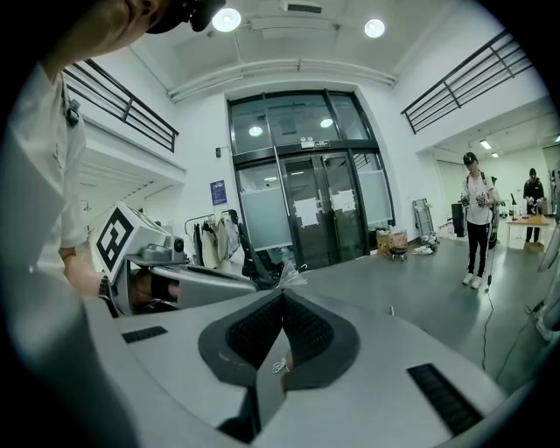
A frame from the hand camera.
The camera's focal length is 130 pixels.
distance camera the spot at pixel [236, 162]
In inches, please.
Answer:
Maybe 103.9 in.
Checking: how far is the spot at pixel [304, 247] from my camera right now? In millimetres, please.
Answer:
It's 2812 mm away.
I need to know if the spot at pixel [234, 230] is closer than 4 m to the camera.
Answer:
Yes.
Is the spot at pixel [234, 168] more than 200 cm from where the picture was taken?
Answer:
Yes.
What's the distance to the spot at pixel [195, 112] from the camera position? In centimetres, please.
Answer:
Looks like 235.9 cm.
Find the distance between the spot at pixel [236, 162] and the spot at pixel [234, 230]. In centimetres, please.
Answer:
Roughly 153.1 cm in a straight line.
